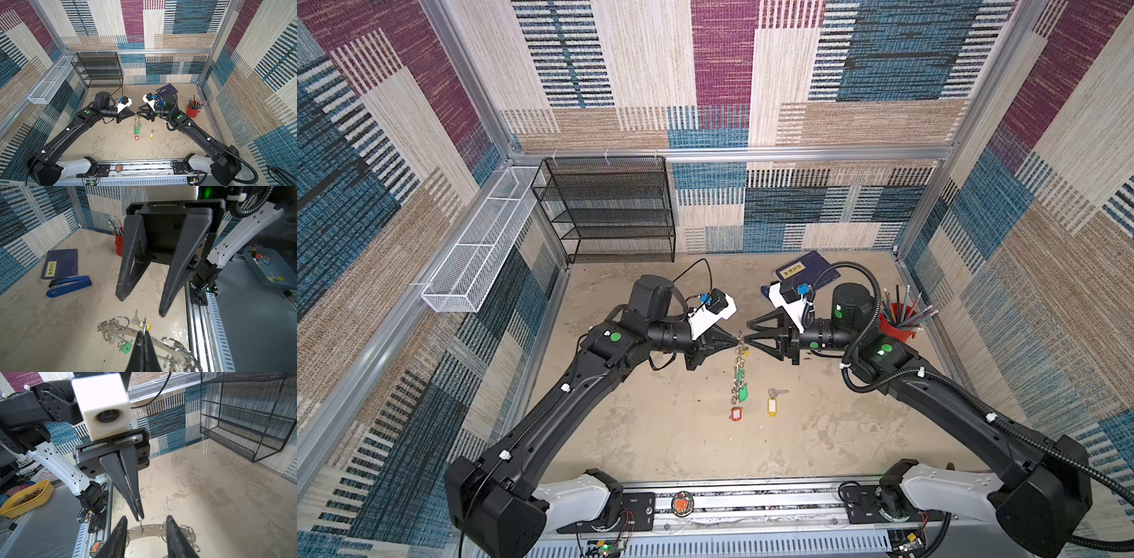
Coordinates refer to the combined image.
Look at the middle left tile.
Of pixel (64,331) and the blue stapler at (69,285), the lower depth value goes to pixel (64,331).
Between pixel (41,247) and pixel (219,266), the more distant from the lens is pixel (41,247).
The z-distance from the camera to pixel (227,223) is 578 mm.
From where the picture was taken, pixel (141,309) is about 412 mm away.
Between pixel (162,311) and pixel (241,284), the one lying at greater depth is pixel (241,284).
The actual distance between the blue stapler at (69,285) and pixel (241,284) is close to 820 mm.
